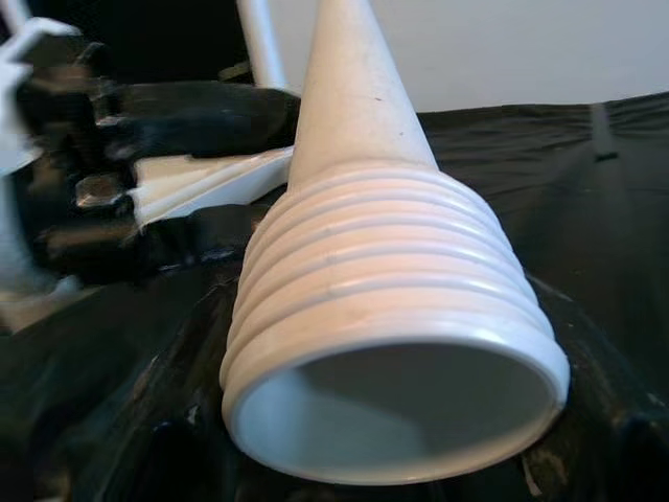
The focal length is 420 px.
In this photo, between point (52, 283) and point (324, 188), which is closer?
point (324, 188)

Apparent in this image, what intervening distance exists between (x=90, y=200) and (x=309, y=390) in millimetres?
99

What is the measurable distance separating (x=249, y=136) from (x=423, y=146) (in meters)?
0.074

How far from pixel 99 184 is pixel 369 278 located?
111 millimetres

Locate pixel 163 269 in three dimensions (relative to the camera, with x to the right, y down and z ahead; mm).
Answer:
(-62, 8, 151)

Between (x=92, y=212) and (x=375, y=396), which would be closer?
(x=375, y=396)

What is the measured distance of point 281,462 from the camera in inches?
2.63

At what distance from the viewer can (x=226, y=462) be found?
0.206ft

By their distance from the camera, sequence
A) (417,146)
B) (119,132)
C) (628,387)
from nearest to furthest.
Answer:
(628,387), (417,146), (119,132)

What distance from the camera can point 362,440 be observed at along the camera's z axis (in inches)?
2.87

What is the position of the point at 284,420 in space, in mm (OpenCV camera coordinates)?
(-8, 28, 68)

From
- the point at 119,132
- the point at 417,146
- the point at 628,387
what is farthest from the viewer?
the point at 119,132

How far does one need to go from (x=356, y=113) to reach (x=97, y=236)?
0.302ft

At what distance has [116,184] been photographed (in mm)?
131

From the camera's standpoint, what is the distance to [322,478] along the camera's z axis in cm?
6.9

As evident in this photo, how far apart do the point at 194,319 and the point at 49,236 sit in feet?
0.281

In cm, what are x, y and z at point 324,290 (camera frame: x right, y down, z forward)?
(-0.1, 0.5, 5.2)

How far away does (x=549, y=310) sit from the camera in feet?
0.223

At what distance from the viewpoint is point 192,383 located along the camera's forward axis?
0.061 m

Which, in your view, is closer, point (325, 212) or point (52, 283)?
point (325, 212)

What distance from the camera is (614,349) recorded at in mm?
62

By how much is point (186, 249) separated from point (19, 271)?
51 millimetres

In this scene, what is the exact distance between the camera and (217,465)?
0.062m
